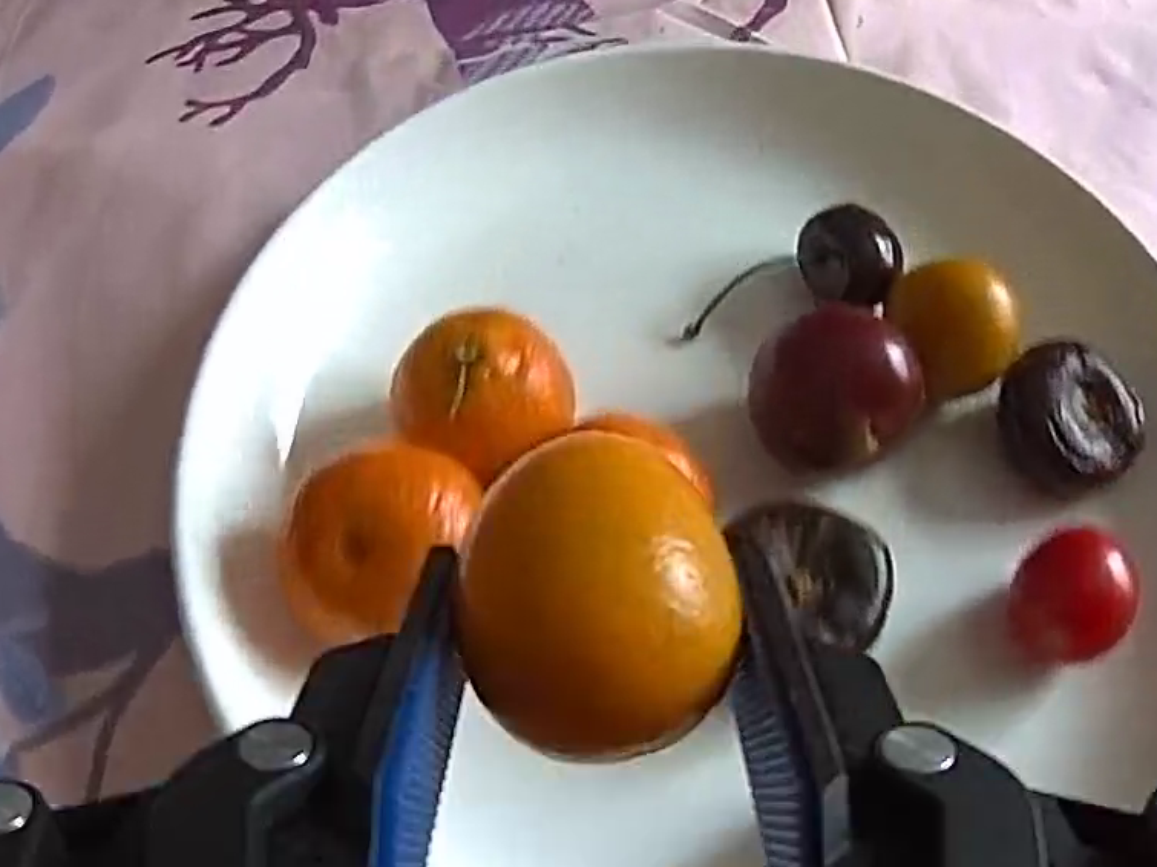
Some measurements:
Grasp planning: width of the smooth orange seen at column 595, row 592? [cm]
3.1

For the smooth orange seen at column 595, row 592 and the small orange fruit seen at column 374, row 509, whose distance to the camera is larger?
small orange fruit

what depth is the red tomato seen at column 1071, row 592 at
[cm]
17.4

